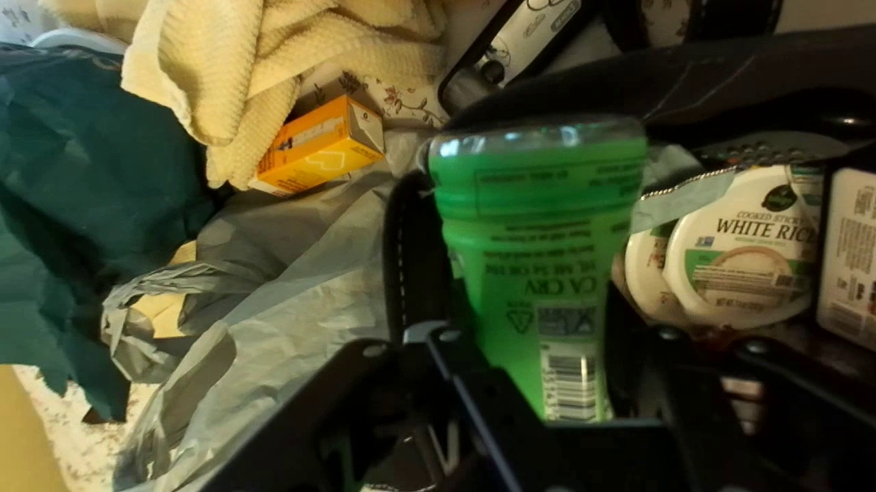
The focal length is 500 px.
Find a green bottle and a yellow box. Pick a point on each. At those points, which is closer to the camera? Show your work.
Green bottle: pixel (536, 183), depth ≈ 12.5 cm
Yellow box: pixel (326, 144), depth ≈ 41.7 cm
Compare the depths: 12.5 < 41.7
Closer to the camera: green bottle
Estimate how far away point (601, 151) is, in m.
0.120
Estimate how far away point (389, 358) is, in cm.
11.6
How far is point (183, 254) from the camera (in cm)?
54.4
